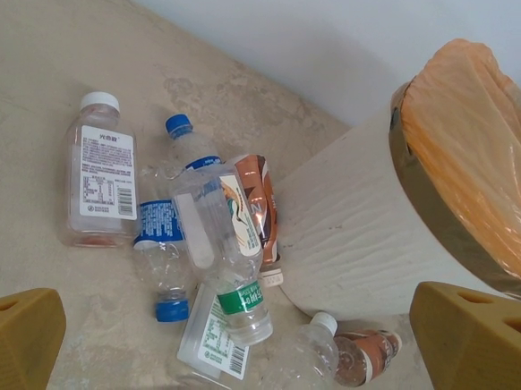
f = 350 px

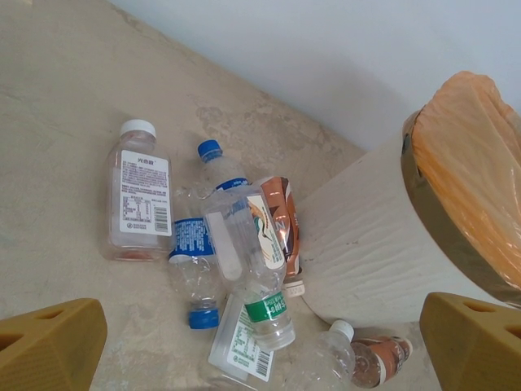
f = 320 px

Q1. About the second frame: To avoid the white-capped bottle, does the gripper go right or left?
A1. Right

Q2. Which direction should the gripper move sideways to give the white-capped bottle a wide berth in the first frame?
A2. Right

